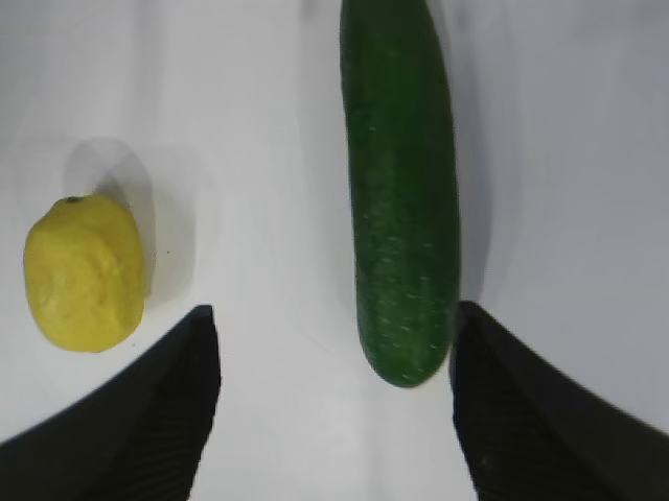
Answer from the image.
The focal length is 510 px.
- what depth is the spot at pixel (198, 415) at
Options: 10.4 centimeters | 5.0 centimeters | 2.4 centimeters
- 10.4 centimeters
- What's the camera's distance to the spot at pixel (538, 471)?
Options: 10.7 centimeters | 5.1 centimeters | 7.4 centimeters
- 7.4 centimeters
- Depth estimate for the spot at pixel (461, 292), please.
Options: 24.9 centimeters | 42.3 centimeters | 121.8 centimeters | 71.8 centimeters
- 24.9 centimeters
